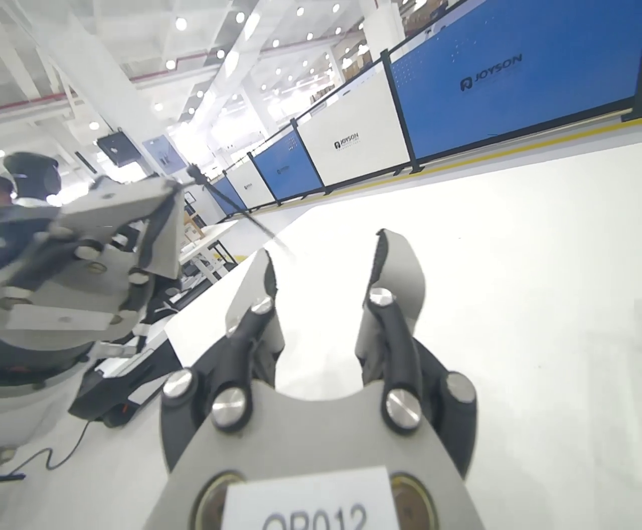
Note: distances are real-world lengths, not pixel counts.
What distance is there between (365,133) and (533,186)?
2512 millimetres

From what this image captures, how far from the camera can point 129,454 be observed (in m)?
1.159

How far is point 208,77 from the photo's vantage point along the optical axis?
5747 mm

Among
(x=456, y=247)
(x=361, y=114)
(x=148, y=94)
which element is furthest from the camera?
(x=148, y=94)

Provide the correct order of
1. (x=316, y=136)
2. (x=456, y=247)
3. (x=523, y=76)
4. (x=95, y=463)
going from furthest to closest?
1. (x=316, y=136)
2. (x=523, y=76)
3. (x=95, y=463)
4. (x=456, y=247)

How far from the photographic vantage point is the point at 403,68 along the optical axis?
77.52 inches

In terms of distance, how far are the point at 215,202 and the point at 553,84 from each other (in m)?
5.348

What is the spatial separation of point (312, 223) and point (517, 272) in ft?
1.618

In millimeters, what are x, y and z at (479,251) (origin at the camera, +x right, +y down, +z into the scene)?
(196, -1, 287)

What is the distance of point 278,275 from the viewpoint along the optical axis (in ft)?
1.632

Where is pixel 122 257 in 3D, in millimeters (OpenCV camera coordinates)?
(-124, 3, 136)

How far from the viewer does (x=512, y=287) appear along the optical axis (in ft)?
0.746

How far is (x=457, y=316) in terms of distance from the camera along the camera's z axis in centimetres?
22.8

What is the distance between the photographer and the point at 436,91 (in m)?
1.932

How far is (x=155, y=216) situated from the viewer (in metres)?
0.110

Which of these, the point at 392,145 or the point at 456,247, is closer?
the point at 456,247

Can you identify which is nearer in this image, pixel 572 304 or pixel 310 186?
pixel 572 304

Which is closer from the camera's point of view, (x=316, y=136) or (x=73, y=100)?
(x=316, y=136)

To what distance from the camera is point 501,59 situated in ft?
5.282

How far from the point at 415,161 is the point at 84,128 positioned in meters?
6.997

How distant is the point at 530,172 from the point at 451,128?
6.917 ft

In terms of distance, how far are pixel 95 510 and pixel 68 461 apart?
587 millimetres

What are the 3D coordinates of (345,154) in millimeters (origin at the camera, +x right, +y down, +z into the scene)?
(271, -1229, 2830)
